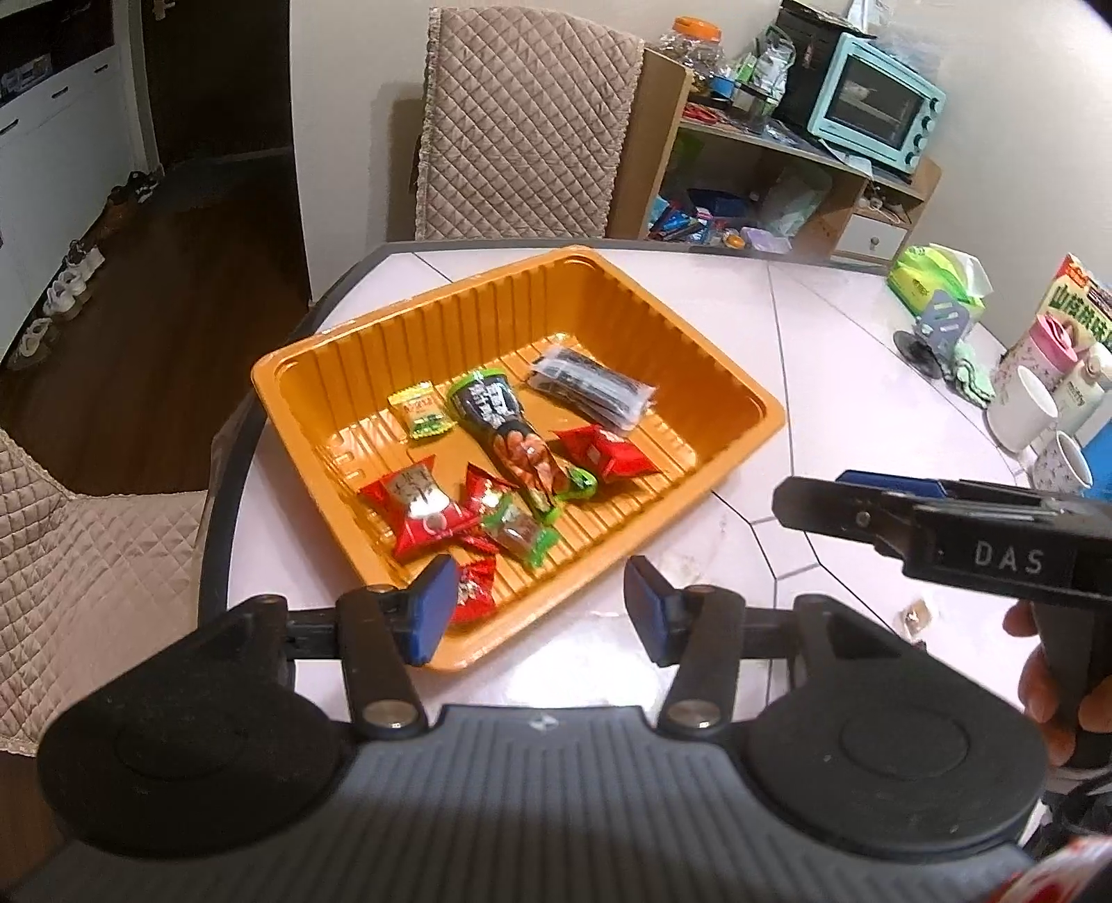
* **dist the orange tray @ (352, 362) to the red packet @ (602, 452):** 17 centimeters
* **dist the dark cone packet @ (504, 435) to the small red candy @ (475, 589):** 10 centimeters
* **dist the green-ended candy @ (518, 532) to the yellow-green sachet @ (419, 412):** 11 centimeters
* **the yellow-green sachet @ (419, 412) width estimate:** 3 centimeters
